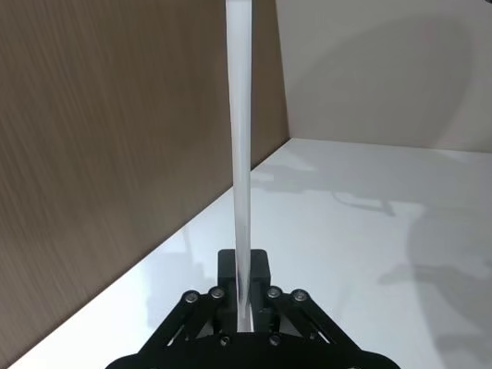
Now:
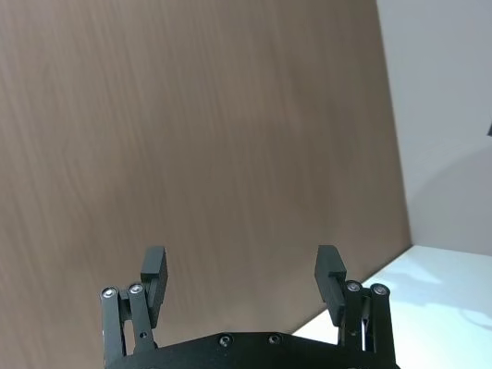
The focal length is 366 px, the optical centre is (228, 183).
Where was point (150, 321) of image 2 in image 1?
on the gripper
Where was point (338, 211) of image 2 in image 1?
[216, 100]
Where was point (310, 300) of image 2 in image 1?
[189, 198]
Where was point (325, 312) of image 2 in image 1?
[206, 209]
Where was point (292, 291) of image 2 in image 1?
[169, 190]
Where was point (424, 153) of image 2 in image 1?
[305, 38]
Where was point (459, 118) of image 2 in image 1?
out of view
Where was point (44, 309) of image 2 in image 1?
out of view
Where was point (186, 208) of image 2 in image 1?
[15, 91]
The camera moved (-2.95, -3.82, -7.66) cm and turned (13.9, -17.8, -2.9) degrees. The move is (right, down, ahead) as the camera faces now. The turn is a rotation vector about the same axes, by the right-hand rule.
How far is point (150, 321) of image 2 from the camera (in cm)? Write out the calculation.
In image 1: it moves with the camera, so can't triangulate
Estimated depth ≈ 16.0 cm
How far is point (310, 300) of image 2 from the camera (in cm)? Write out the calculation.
In image 1: (189, 198)
Lens distortion: small
With the camera's turn undone = (189, 198) rotated by (-13.9, 17.8, 2.9) degrees = (302, 292)
Disparity in x = 302 - 310 = -8 px, too small to triangulate
Estimated depth ≈ 64.2 cm
